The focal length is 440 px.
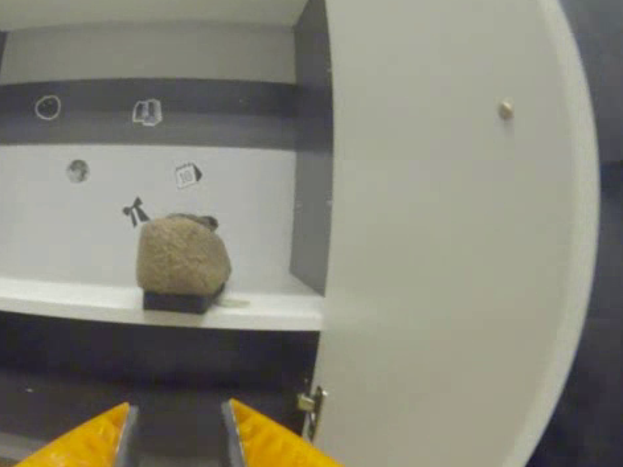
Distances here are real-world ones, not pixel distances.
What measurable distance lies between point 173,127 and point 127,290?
30.6cm

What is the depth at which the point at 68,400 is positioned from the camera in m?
0.44

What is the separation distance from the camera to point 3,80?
0.51 m

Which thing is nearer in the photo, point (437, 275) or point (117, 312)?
point (437, 275)

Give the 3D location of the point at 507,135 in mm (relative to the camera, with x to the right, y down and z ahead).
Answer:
(82, -43, 154)

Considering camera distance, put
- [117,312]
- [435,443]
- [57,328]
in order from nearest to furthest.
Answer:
[435,443] → [117,312] → [57,328]

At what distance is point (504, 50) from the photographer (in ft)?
0.48

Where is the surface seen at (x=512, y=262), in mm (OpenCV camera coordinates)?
(80, 12, 153)

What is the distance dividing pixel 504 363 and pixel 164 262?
0.24 metres

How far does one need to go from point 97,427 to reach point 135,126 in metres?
0.56

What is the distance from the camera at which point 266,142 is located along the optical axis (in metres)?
0.61

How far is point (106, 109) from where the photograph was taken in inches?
21.72

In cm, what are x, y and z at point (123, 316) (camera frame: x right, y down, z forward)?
(-15.3, 8.0, 32.1)

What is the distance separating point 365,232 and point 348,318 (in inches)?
2.90

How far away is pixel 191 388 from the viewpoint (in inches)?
21.65

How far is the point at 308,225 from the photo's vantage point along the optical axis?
21.10 inches

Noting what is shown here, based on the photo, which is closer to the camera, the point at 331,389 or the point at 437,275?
the point at 437,275

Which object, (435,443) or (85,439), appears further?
(435,443)

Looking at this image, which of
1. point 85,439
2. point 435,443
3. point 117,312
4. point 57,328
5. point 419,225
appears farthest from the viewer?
point 57,328

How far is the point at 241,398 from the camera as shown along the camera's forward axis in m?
0.54

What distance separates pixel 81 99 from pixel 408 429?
62.5 centimetres

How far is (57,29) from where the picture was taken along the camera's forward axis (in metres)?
0.52

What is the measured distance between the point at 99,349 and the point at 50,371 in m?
0.09
